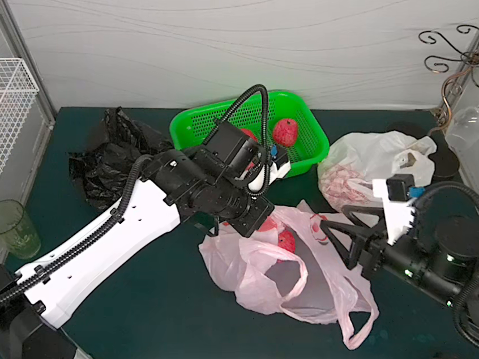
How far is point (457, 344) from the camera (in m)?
0.49
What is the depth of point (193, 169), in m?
0.52
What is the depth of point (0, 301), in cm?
39.9
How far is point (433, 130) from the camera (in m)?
1.07
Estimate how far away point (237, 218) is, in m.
0.64
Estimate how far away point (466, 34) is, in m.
0.97
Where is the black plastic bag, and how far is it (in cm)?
(119, 148), 97.6 cm
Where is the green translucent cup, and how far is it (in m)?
(4, 218), 0.858 m
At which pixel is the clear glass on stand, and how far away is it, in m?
(470, 121), 0.892 m
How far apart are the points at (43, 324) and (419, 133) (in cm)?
96.0
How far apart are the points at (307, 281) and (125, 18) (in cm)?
78.3
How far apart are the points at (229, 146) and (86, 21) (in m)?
0.68
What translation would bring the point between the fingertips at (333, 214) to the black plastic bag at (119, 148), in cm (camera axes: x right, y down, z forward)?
-42.7, -10.6, 32.6
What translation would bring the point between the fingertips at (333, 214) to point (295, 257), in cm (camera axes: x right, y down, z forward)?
-6.3, 6.3, -1.9
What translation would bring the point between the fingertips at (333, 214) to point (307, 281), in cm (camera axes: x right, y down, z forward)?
-4.9, 9.1, -4.6
